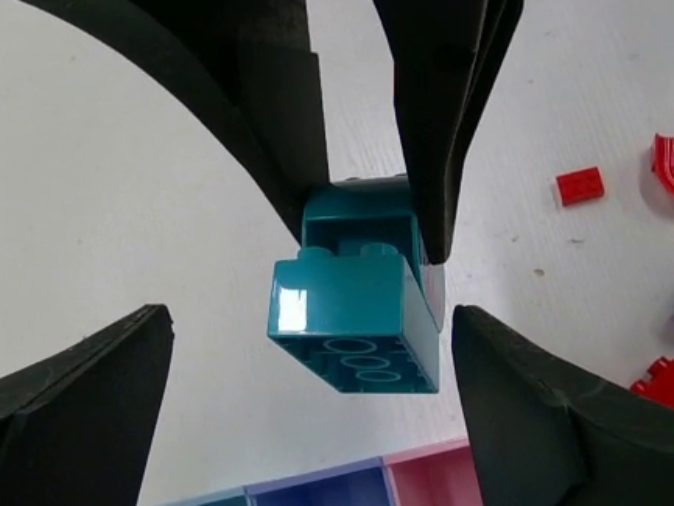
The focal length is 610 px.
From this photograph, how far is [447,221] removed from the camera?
6.40 inches

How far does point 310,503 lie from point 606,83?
311 millimetres

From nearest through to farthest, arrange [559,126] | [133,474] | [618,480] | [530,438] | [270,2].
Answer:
1. [618,480]
2. [530,438]
3. [133,474]
4. [270,2]
5. [559,126]

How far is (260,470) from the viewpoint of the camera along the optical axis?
387 millimetres

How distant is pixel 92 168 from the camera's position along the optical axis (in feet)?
1.63

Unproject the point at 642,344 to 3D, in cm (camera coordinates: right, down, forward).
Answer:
(16.6, 5.0, 33.1)

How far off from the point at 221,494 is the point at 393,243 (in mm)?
210

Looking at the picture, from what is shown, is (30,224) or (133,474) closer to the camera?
(133,474)

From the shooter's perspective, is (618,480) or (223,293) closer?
(618,480)

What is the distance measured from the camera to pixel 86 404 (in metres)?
0.10

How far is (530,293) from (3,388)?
311 mm

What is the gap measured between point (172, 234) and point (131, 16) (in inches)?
13.91

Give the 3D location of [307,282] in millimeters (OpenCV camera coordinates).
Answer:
(-7, 7, 142)

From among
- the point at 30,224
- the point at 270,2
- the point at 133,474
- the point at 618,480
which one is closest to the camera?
the point at 618,480

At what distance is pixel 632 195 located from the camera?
35.1cm

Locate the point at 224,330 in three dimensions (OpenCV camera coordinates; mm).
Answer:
(-77, 54, 420)

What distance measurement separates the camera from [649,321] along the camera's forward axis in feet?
1.09

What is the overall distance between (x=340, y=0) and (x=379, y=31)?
0.04m

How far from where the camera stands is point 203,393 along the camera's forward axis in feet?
1.36

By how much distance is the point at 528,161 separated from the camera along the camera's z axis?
37.7 centimetres

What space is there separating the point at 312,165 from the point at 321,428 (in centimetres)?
24.5

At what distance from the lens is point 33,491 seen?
0.278 ft
